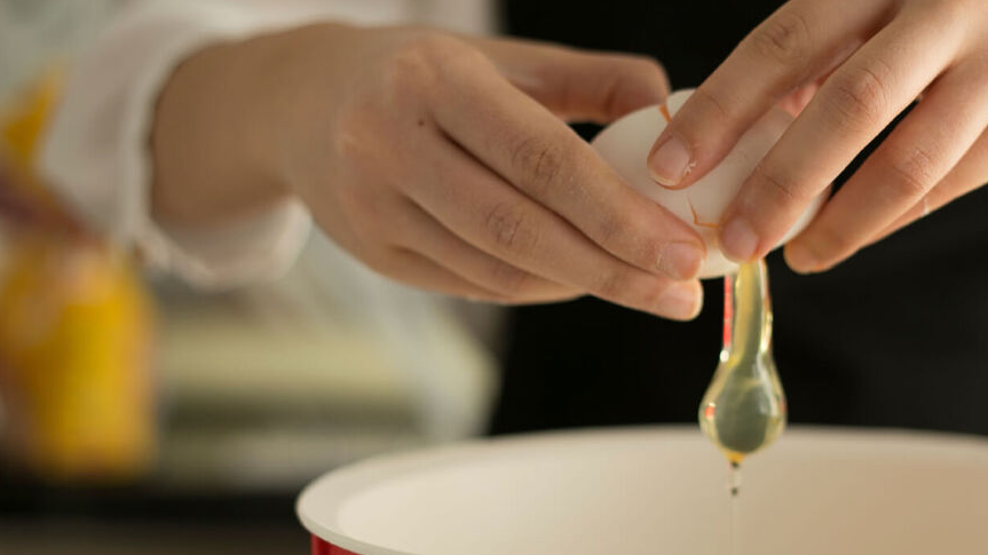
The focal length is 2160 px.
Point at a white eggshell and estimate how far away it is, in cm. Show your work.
Position in the image: (703, 191)
Edges: (599, 133), (811, 219)
Size in pixels = √((811 − 599)² + (219 − 133)²) = 229 px
Actual size ≈ 5.8 cm
Distance from the camera = focal length × actual size ÷ size in pixels = 2160 × 5.8 ÷ 229 = 54.7 cm
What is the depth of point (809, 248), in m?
0.57
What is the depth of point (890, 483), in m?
0.64
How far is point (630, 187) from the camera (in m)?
0.54
